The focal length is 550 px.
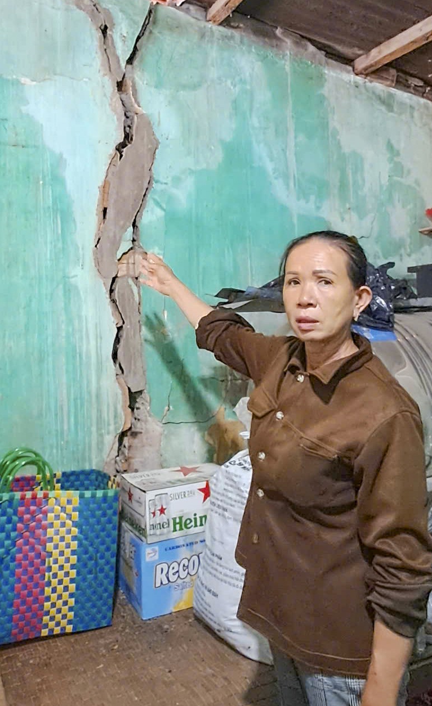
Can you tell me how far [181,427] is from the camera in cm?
227

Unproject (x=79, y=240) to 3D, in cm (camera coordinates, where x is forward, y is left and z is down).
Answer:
(202, 51, -43)

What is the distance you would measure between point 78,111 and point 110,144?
164 mm

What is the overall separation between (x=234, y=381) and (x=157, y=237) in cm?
70

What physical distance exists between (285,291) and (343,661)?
2.55 ft

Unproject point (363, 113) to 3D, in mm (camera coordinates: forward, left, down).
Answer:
(2802, -749, -1226)

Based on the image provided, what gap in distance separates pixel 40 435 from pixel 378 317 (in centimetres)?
128

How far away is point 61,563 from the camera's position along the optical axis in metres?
1.63

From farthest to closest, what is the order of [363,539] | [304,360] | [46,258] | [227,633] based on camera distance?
[46,258] > [227,633] > [304,360] > [363,539]

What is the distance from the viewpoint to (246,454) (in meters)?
1.86

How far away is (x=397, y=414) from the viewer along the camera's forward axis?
1079mm

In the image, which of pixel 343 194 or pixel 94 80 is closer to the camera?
pixel 94 80

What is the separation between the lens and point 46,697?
1.40 m

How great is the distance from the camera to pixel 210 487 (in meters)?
1.85

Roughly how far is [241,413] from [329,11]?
5.81ft

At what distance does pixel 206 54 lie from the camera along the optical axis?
7.59 feet

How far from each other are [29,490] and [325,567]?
3.51 feet

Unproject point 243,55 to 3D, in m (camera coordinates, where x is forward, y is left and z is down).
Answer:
(2.41, -0.12, -1.33)

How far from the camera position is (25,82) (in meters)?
1.93

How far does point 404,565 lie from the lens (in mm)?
1025

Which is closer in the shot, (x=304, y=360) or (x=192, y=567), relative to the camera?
(x=304, y=360)

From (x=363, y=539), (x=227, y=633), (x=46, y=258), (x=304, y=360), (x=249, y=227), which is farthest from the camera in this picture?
(x=249, y=227)

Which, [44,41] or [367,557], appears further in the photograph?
[44,41]
